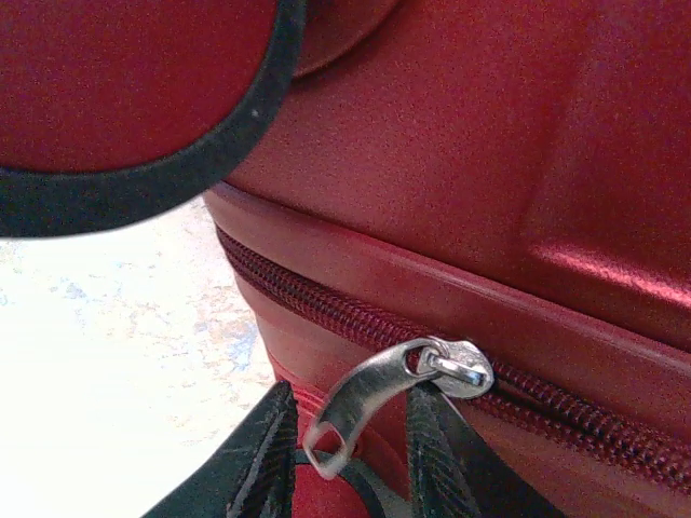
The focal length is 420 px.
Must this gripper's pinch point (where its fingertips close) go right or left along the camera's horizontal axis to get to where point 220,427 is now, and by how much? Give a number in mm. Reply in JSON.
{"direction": "left", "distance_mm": 62}

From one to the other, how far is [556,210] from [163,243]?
285 mm

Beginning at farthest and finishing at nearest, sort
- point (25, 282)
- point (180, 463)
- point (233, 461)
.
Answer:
1. point (25, 282)
2. point (180, 463)
3. point (233, 461)

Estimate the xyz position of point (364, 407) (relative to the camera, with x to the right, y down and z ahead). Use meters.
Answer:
(0.005, 0.040, 0.112)

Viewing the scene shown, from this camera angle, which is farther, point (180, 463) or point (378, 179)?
point (180, 463)

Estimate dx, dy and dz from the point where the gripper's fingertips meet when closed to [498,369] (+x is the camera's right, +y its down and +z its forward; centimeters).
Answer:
(3.3, -0.7, -0.2)

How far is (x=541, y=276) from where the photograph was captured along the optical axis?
0.08 meters

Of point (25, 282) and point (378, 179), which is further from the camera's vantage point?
point (25, 282)

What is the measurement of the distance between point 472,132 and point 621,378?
57mm

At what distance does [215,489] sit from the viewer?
54mm

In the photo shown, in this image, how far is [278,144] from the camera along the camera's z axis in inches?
3.89

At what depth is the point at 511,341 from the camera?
0.300 feet

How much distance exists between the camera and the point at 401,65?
0.08 metres

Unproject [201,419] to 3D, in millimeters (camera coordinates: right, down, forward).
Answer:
(-71, 80, 206)

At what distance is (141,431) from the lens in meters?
0.20

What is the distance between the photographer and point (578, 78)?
0.222 feet

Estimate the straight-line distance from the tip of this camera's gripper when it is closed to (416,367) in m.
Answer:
0.02

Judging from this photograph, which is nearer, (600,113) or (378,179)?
(600,113)

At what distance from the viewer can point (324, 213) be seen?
104 millimetres

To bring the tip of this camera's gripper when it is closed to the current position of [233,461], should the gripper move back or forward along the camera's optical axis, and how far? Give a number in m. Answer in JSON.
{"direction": "back", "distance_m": 0.035}

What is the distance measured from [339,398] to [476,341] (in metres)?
0.04

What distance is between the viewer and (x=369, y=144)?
0.294 ft

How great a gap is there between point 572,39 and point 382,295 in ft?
0.21

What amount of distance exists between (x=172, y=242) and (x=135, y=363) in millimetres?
104

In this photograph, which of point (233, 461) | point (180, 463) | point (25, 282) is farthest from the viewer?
point (25, 282)

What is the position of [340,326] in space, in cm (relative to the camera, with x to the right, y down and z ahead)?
(-0.1, 1.8, 10.9)

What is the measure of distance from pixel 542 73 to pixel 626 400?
66 mm
